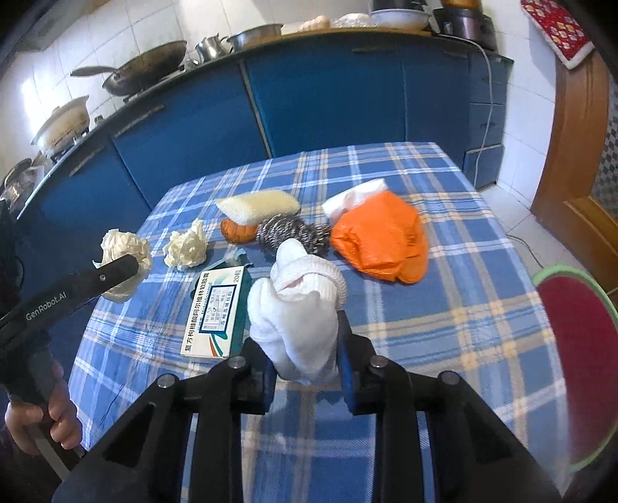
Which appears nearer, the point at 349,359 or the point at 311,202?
the point at 349,359

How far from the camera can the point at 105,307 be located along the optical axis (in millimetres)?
255

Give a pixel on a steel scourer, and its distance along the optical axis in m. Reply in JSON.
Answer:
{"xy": [293, 231], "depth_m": 0.209}

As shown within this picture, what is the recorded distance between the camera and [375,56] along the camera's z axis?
1.568ft

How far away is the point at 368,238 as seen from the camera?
0.193 metres

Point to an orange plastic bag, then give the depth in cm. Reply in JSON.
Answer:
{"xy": [382, 240], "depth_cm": 19.0}

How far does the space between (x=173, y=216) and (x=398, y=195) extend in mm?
363

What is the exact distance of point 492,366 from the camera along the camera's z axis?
0.380 feet

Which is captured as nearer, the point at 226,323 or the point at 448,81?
the point at 226,323

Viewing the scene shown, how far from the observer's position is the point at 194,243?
235mm

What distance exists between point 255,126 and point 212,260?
0.439 m

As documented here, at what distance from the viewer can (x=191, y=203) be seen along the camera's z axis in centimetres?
38.3

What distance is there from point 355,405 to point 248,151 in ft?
2.077

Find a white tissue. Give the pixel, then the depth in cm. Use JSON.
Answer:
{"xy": [355, 197], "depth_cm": 23.3}

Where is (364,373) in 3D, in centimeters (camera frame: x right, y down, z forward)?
(2.0, 4.1, 7.4)

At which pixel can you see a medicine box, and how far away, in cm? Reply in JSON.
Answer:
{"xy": [216, 313], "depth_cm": 18.5}

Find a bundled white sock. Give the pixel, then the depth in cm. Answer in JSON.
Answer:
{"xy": [297, 302], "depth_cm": 8.9}

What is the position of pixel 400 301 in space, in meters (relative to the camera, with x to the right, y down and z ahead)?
(0.075, 0.036, 0.175)

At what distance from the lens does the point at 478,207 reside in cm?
22.2

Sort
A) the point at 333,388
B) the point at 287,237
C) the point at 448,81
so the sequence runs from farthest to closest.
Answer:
the point at 448,81, the point at 287,237, the point at 333,388

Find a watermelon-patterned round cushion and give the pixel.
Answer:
[579, 367]

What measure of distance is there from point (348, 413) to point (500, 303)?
148 mm

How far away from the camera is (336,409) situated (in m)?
0.132
